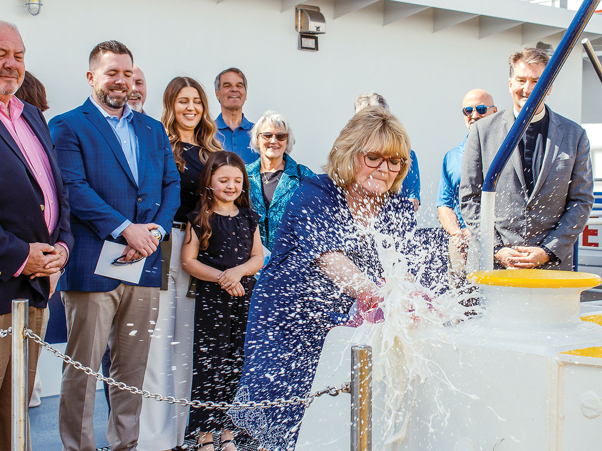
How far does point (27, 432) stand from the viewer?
8.26 feet

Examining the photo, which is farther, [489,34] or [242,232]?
[489,34]

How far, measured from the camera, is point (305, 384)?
2385 millimetres

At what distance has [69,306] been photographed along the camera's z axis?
3392 mm

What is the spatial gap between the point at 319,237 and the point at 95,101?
1.93 m

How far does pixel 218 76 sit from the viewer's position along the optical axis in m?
5.13

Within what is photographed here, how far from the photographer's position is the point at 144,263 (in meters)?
3.51

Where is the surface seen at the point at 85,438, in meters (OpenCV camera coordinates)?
(-1.15, 1.14, 3.27)

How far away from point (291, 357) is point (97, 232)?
1530 mm

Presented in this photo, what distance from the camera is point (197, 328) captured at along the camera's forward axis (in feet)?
12.5

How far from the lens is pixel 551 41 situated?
8.18 m

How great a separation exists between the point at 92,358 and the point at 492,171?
244cm

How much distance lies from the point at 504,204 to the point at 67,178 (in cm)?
239

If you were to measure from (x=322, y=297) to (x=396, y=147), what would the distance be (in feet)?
2.22

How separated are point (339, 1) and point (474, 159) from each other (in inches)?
147

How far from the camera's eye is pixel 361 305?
2.19 m

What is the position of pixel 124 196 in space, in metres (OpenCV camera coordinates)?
(-1.00, -0.17, 3.49)

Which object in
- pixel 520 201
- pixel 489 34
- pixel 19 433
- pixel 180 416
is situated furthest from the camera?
pixel 489 34

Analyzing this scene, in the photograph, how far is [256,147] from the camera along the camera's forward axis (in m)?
4.53

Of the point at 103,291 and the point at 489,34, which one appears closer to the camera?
the point at 103,291

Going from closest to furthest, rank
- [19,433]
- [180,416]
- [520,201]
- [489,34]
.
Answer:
[19,433], [520,201], [180,416], [489,34]

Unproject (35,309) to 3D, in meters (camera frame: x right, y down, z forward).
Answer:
(-1.30, 0.41, 2.99)

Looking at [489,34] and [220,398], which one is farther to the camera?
[489,34]
